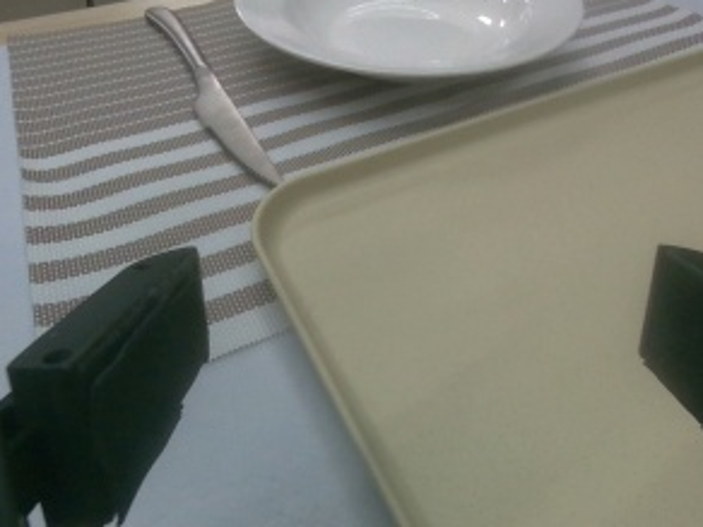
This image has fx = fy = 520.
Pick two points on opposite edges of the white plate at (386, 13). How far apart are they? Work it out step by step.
Physical size: about 19.8 cm
Opposite edges: (239, 14), (581, 14)
Size in pixels = 581 - 239 = 342 px
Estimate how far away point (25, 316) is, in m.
0.189
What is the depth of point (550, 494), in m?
0.151
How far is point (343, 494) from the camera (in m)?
0.153
